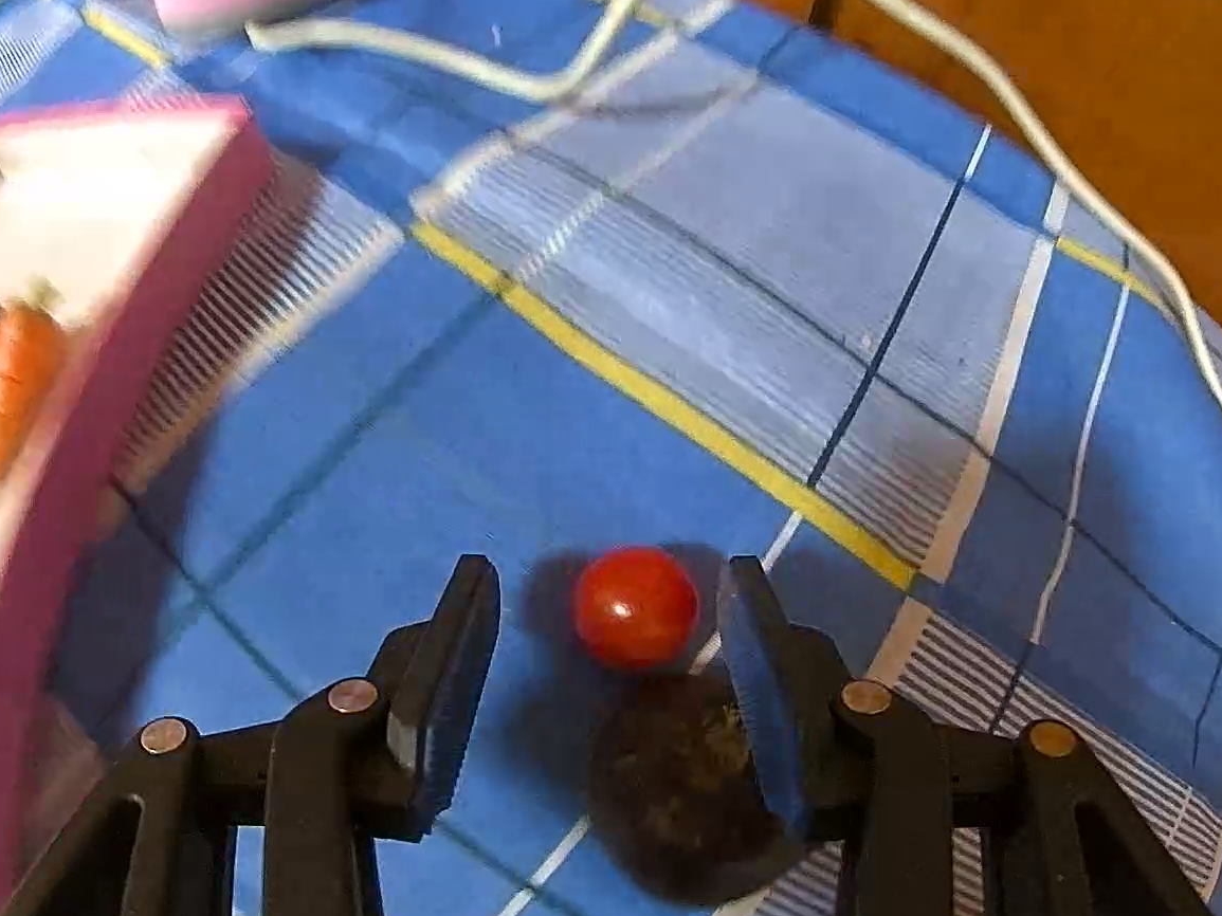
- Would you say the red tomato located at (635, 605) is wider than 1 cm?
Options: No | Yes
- Yes
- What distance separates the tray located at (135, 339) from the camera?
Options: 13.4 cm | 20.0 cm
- 13.4 cm
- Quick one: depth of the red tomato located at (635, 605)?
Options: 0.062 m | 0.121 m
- 0.121 m
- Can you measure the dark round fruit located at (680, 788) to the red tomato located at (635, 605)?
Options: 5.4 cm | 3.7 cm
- 3.7 cm
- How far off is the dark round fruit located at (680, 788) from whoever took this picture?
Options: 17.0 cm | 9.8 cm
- 9.8 cm
